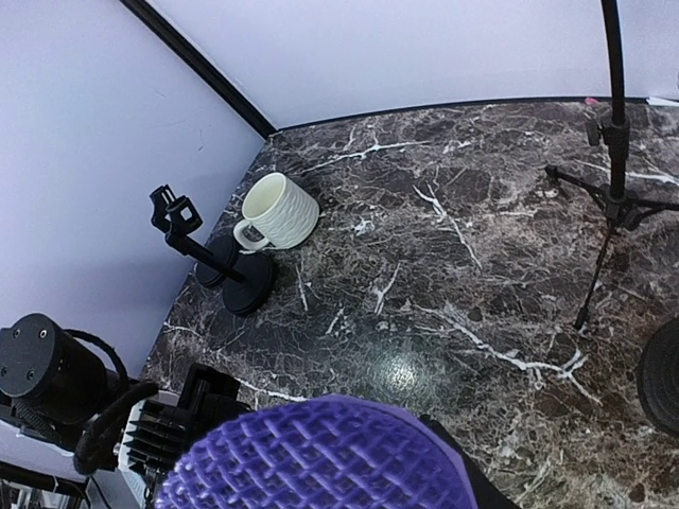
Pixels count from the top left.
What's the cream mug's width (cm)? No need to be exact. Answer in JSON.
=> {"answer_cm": 12}
